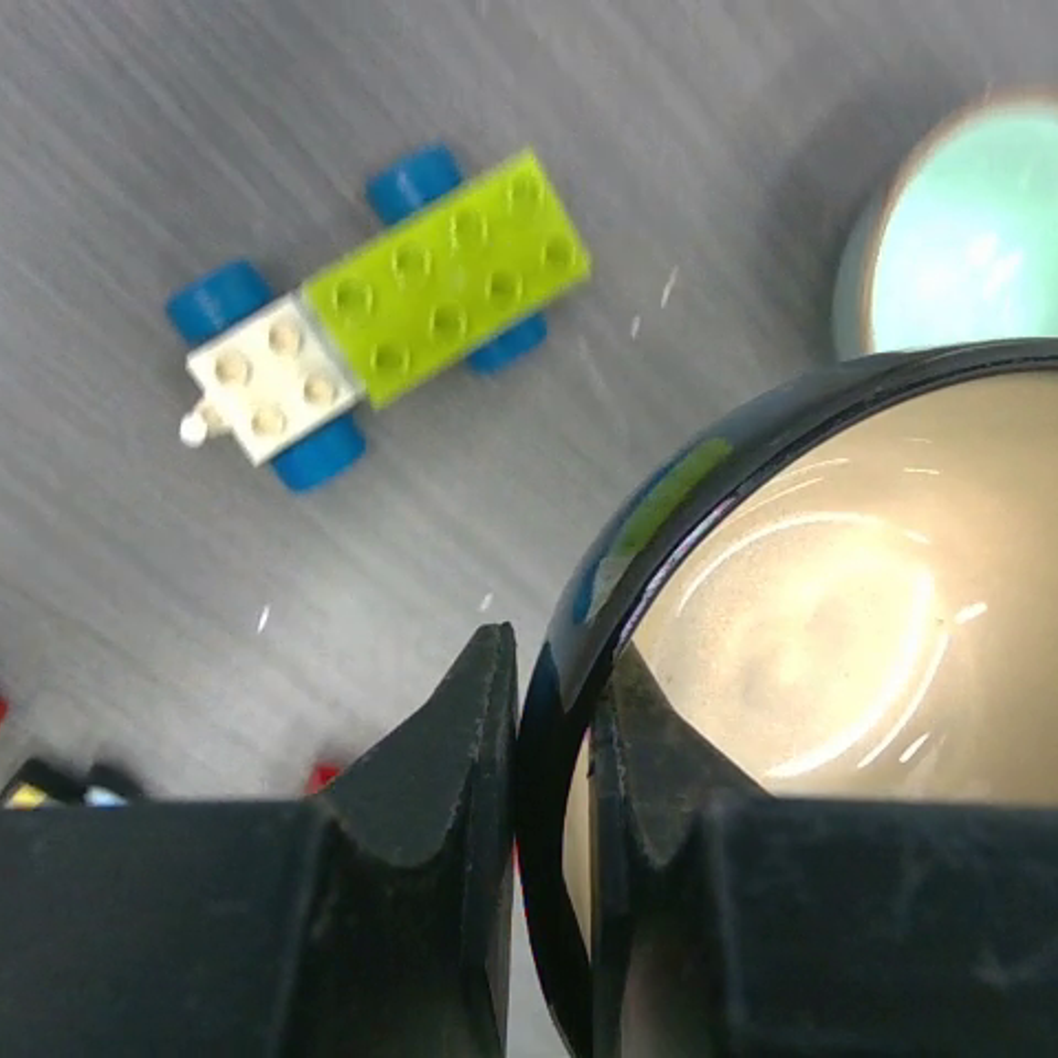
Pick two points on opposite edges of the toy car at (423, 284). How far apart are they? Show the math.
Actual size ≈ 11.3 cm
Edges: (181, 428), (558, 204)
Size in the image = √((558 − 181)² + (428 − 204)²) = 439 px
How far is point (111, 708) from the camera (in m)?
0.279
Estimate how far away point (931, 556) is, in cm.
16.7
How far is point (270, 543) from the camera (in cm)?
28.5
